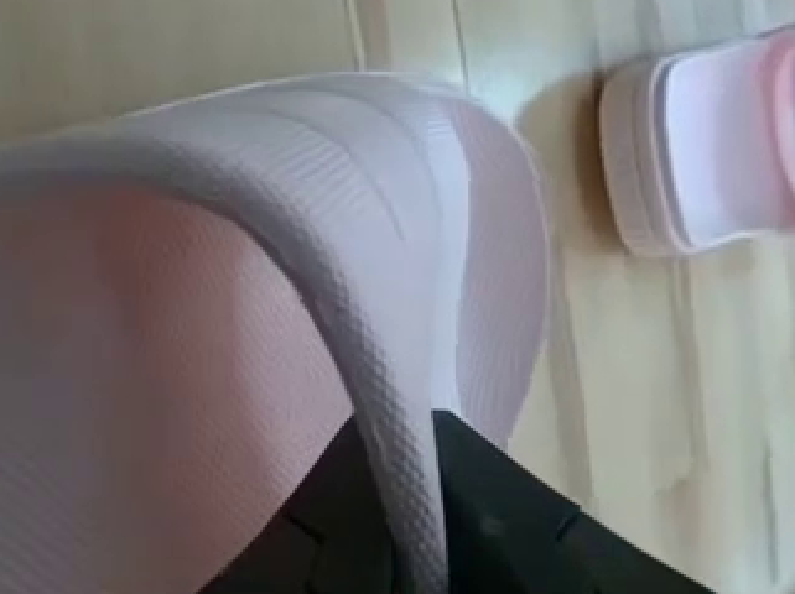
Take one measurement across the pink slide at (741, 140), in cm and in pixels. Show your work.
True size ≈ 8.5 cm
Endpoints: (722, 45), (760, 234)
Size in the image = sqrt((760 - 722)^2 + (234 - 45)^2) = 193 px
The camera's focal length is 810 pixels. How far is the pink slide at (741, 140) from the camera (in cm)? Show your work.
Distance = focal length * true size / size in the image = 810 * 8.5 / 193 = 35.7 cm
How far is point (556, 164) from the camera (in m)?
0.292
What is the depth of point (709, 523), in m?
0.388
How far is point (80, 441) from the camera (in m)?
0.147
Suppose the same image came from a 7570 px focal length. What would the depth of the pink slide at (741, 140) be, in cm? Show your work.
Distance = focal length * true size / size in the image = 7570 * 8.5 / 193 = 333.4 cm
